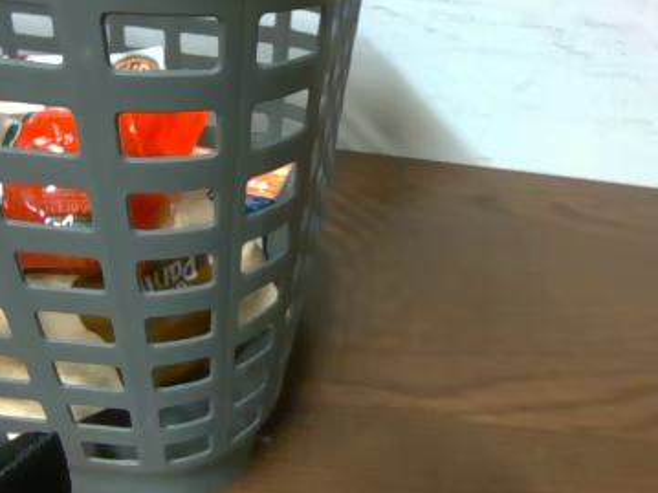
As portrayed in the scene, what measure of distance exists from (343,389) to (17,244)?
0.209m

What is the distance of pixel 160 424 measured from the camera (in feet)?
0.719

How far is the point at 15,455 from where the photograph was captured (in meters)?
0.086

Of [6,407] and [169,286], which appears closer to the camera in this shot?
[169,286]

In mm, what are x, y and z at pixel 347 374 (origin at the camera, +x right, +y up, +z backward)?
(11, -75, -346)

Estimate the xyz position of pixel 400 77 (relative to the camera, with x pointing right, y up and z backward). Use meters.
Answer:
(0.071, 0.164, -0.580)

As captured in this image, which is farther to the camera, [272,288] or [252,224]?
[272,288]

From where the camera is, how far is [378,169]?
1.931 ft

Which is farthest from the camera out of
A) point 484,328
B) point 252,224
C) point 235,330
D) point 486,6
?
point 486,6

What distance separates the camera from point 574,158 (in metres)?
0.593

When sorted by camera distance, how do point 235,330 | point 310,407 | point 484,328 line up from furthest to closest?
point 484,328 > point 310,407 > point 235,330

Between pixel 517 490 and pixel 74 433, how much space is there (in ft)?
0.664

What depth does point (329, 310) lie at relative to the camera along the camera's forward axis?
0.395 metres

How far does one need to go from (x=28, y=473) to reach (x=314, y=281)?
33.7cm

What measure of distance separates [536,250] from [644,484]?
0.222 meters

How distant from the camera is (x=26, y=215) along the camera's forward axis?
170 millimetres

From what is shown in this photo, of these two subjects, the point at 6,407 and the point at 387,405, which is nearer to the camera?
the point at 6,407

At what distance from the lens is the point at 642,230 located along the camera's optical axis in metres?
0.517

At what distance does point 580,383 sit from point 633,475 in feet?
0.215

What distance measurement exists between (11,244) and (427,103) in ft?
1.579

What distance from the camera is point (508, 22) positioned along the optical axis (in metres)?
0.537

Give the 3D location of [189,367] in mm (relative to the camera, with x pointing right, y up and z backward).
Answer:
(-49, -43, -212)

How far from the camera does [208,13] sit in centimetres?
13.3
